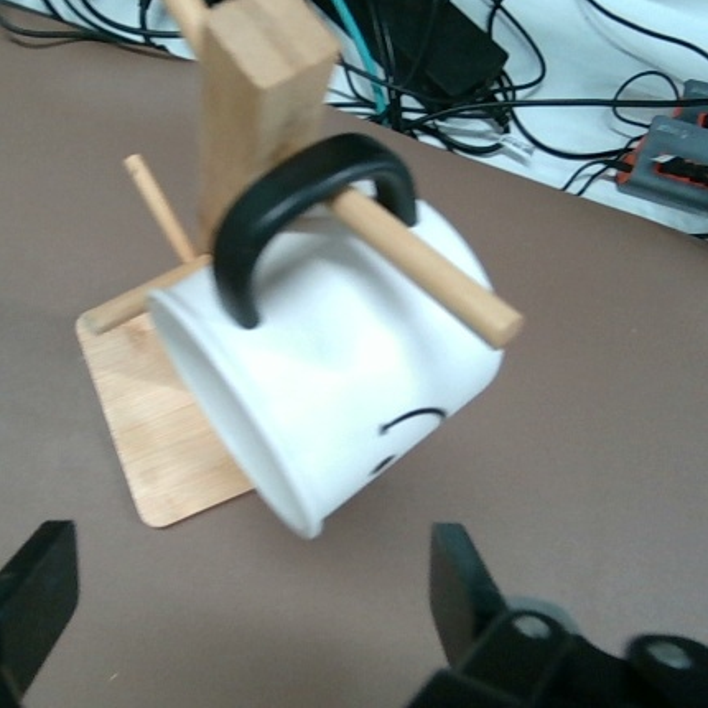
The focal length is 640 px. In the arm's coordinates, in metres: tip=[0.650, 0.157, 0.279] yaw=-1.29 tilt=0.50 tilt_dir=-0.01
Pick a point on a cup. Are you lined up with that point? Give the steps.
Cup: at (323, 389)
Where the gripper would land: (218, 573)
Offset right in the image ≈ 0.021 m
Offset up in the image ≈ 0.046 m
Image right, in the arm's axes = (cos(yaw), sin(yaw)) = (cos(-1.29), sin(-1.29)) = (0.277, -0.961)
Image up, in the arm's axes = (-sin(yaw), cos(yaw)) = (0.961, 0.277)
Move = offset right · image right + offset up · image up = 0.021 · (0.277, -0.961) + 0.046 · (0.961, 0.277) = (0.050, -0.007) m
New position = tip + move = (0.650, 0.157) + (0.050, -0.007) = (0.700, 0.150) m
Distance to move = √(0.050² + (-0.007)²) = 0.050 m
Lined up (within 0.02 m)? 0.050 ≥ 0.02, so no
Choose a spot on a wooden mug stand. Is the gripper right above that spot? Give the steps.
Wooden mug stand: at (256, 81)
Where the gripper would land: (218, 573)
Offset right in the image ≈ -0.005 m, ignoring height (the point only appears right of the landing spot because of the viewpoint)
Offset up in the image ≈ 0.101 m
Image right, in the arm's axes = (cos(yaw), sin(yaw)) = (cos(-1.29), sin(-1.29)) = (0.277, -0.961)
Image up, in the arm's axes = (-sin(yaw), cos(yaw)) = (0.961, 0.277)
Move = offset right · image right + offset up · image up = -0.005 · (0.277, -0.961) + 0.101 · (0.961, 0.277) = (0.096, 0.033) m
New position = tip + move = (0.650, 0.157) + (0.096, 0.033) = (0.746, 0.190) m
Distance to move = √(0.096² + 0.033²) = 0.102 m
Lined up (within 0.02 m)? 0.102 ≥ 0.02, so no
